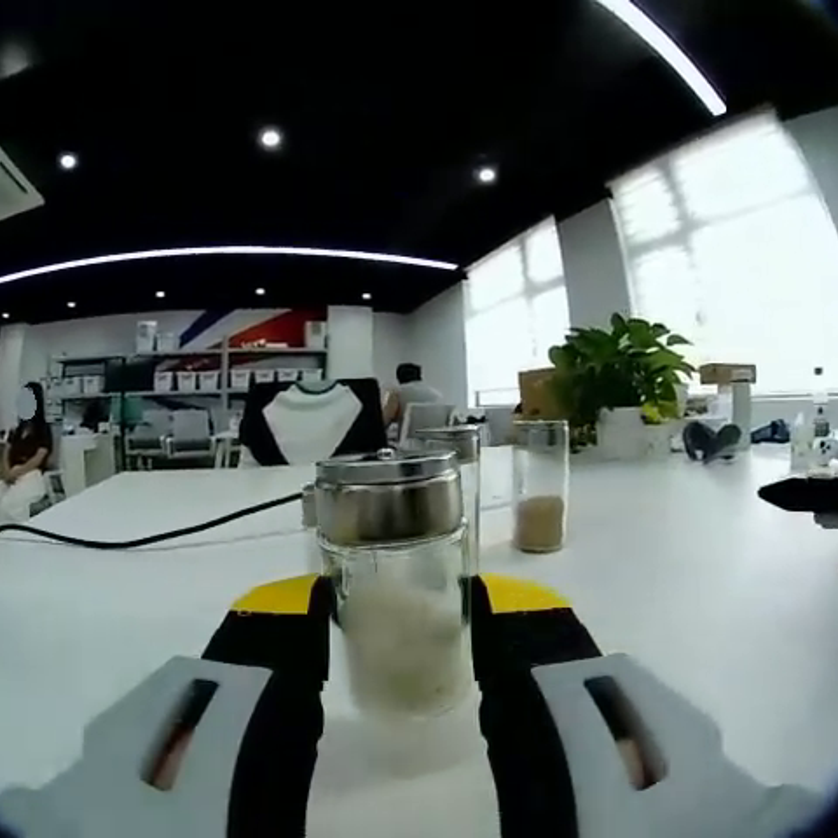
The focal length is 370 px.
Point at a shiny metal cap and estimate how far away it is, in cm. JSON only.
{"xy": [381, 498], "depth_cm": 8.7}
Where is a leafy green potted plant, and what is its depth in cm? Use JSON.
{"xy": [618, 379], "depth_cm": 74.0}
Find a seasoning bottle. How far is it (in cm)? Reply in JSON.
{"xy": [540, 454], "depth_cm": 30.1}
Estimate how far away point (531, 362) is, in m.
3.290
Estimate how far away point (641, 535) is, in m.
0.303
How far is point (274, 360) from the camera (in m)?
4.714
